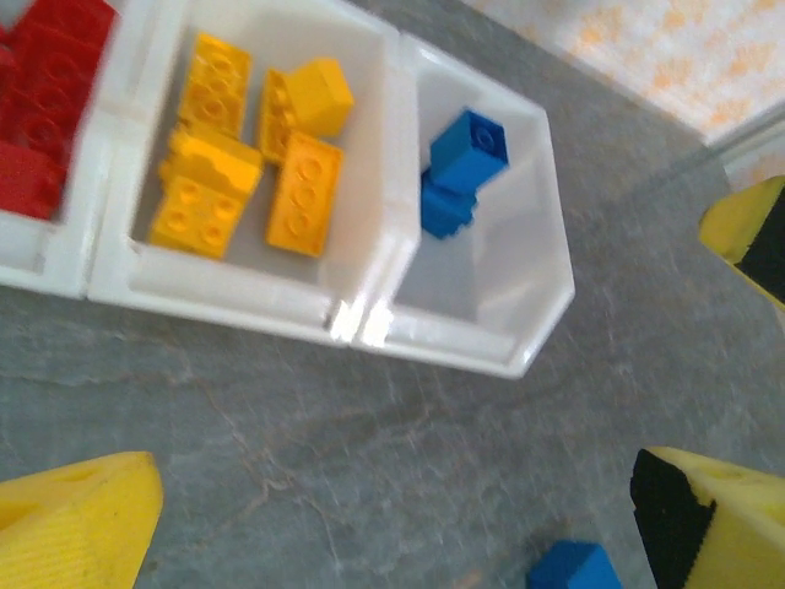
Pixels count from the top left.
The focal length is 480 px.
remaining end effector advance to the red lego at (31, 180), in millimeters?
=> 124mm.
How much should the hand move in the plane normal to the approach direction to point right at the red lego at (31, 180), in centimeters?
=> Left by 15cm / up by 3cm.
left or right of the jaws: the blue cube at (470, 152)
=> Right.
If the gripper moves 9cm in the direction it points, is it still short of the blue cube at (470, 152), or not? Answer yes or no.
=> Yes.
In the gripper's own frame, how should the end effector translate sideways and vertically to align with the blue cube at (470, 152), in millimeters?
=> Right by 44mm / up by 24mm.
